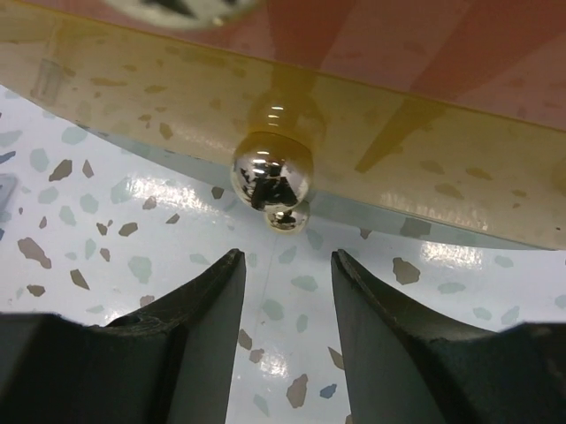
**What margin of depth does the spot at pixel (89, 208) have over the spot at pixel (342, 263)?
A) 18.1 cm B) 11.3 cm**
B

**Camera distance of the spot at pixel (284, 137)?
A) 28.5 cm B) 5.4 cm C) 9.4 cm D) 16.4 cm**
C

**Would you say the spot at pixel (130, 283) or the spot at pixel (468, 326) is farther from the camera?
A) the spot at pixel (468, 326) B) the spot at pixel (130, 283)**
B

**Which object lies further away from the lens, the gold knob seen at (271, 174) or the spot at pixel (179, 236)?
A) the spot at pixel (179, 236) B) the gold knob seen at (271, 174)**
A

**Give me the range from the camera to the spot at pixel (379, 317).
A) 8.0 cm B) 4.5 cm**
A

